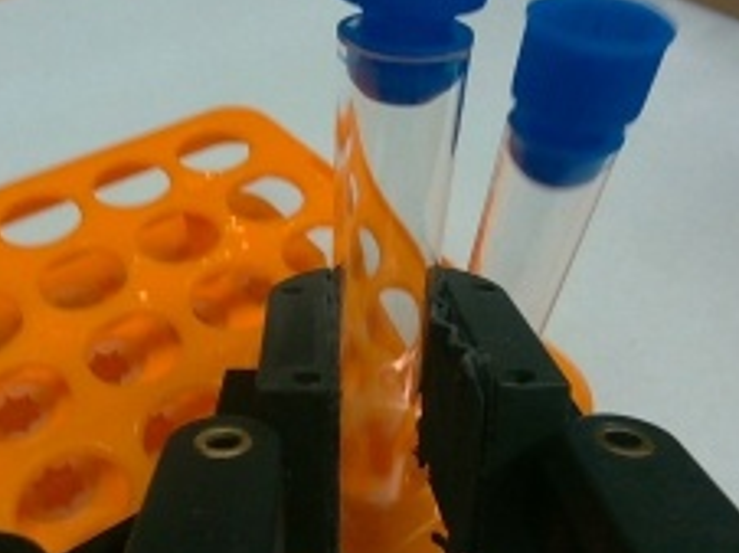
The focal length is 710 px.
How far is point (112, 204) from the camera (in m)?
0.174
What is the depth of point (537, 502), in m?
0.078
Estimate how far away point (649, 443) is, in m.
0.071
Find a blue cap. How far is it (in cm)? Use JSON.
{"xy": [596, 40], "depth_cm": 7.7}
